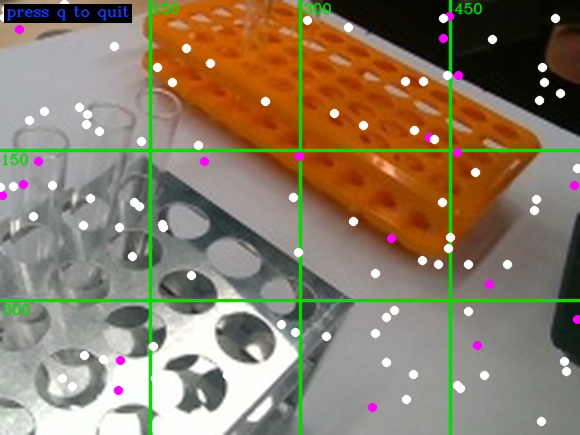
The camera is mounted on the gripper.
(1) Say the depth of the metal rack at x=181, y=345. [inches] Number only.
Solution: 6.5
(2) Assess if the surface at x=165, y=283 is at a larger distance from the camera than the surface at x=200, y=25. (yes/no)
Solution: no
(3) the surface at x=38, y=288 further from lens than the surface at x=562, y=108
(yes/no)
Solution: no
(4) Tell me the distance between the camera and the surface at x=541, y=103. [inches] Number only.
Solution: 42.4
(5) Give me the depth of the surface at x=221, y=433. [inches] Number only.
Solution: 6.0
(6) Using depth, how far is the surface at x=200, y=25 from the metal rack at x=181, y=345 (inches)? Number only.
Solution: 11.0
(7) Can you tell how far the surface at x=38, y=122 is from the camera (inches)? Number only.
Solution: 13.5
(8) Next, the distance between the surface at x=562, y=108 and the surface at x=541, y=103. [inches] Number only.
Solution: 1.4
